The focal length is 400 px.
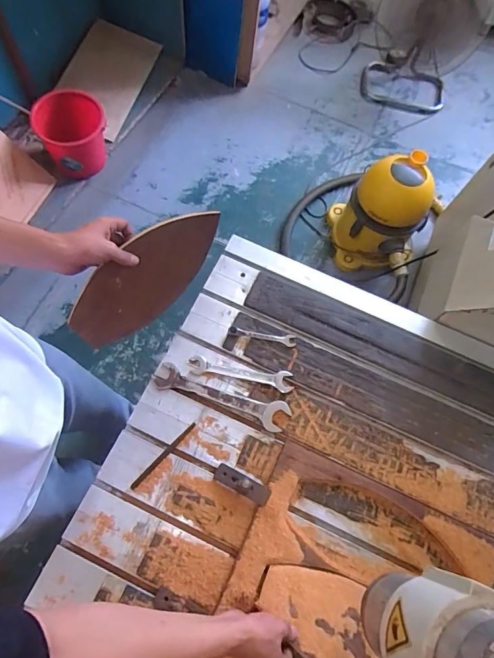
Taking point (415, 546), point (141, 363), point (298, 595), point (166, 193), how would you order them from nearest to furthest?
point (298, 595) → point (415, 546) → point (141, 363) → point (166, 193)

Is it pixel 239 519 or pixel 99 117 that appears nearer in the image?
pixel 239 519

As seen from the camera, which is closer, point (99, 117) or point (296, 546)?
point (296, 546)

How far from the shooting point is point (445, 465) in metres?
0.726

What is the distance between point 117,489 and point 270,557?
0.273 m

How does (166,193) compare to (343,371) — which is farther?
(166,193)

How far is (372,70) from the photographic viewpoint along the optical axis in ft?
7.444

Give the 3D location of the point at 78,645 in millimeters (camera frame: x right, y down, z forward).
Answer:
(-161, 302, 368)

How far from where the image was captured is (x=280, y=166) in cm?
196.1

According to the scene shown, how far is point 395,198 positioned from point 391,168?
105 millimetres

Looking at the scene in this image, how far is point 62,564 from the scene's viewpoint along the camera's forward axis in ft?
1.978

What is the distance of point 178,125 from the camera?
196.7 cm

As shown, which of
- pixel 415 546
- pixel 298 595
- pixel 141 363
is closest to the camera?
pixel 298 595

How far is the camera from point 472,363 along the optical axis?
2.634 ft

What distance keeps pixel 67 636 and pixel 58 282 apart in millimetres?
1422

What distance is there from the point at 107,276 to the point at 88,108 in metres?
1.298

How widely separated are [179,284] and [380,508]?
1.674ft

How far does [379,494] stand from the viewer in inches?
27.07

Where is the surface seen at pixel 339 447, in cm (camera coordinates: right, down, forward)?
(16.5, 21.2, 71.4)

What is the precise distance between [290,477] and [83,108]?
1.594 meters

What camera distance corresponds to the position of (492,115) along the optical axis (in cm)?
220.7

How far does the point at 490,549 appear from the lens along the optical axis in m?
0.655

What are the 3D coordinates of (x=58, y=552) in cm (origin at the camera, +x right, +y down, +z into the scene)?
(-29.7, 35.3, 61.2)
